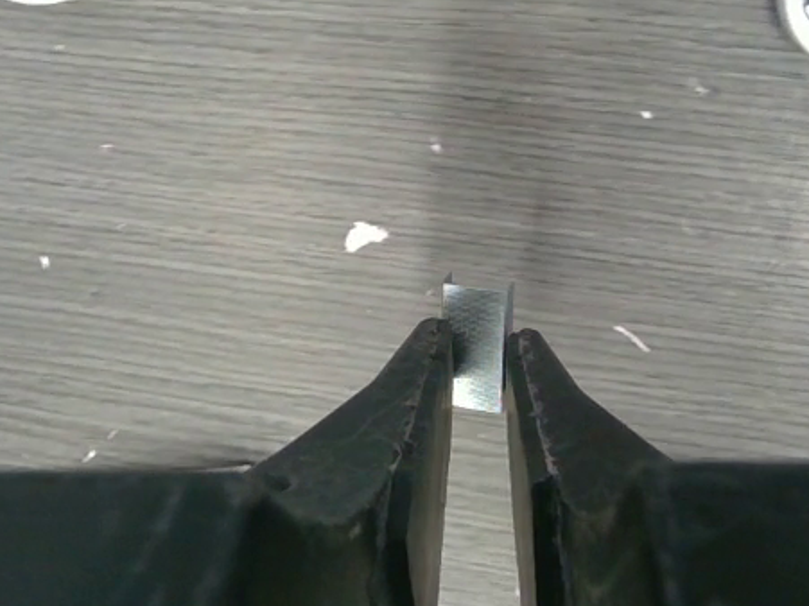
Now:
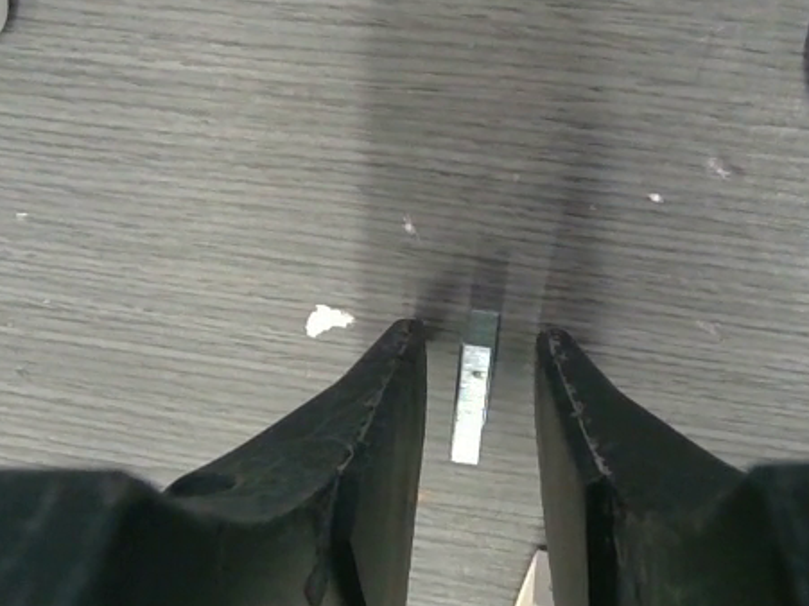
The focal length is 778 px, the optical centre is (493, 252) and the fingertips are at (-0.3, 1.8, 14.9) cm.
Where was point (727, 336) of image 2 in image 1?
[713, 241]
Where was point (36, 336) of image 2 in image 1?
[111, 259]
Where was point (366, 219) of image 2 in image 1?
[401, 141]
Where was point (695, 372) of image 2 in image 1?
[685, 276]
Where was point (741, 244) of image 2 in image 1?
[721, 155]
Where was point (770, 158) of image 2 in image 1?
[741, 77]
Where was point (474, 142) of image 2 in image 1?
[492, 69]
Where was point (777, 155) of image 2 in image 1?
[747, 73]
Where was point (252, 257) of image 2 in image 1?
[301, 179]
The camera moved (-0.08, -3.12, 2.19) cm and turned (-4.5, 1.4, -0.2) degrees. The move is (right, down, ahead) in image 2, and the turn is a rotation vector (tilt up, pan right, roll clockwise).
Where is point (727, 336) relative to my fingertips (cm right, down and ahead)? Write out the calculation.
In image 1: (713, 241)
Lens distortion: small
With the camera's turn undone = (713, 241) rotated by (4.5, -1.4, 0.2) degrees = (694, 181)
Shift in y = 181 - 336 = -155 px
Pixels from centre = 181 - 252 = -71 px
Depth = (focal length * move down - pixels from centre * move ahead) / shift = (778 * (-3.12) - (-71) * 2.19) / (-155) = (-2427.36 - (-155.49)) / (-155) = -2271.87 / (-155) = 14.7 cm
Right of the camera = (x - centre x) * depth / focal length = (727 - 493) * 14.7 / 778 = 4.4 cm
Down from the camera = (y - centre y) * depth / focal length = (336 - 252) * 14.7 / 778 = 1.6 cm
From the fingertips = (right, down, depth) - fingertips = (4.4, 1.6, 14.7) - (-0.3, 1.8, 14.9) = (4.7, -0.2, -0.2) cm
Between the fingers? maybe
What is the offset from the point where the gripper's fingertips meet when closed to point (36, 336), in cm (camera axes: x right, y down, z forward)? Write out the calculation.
In image 1: (111, 259)
Lens distortion: small
With the camera's turn undone = (111, 259) rotated by (4.5, -1.4, 0.2) degrees = (86, 196)
Shift in y = 196 - 336 = -140 px
Pixels from centre = 196 - 252 = -56 px
Depth = (focal length * move down - pixels from centre * move ahead) / shift = (778 * (-3.12) - (-56) * 2.19) / (-140) = (-2427.36 - (-122.64)) / (-140) = -2304.72 / (-140) = 16.5 cm
Right of the camera = (x - centre x) * depth / focal length = (36 - 493) * 16.5 / 778 = -9.7 cm
Down from the camera = (y - centre y) * depth / focal length = (336 - 252) * 16.5 / 778 = 1.8 cm
From the fingertips = (right, down, depth) - fingertips = (-9.7, 1.8, 16.5) - (-0.3, 1.8, 14.9) = (-9.4, 0.0, 1.6) cm
Between the fingers? no
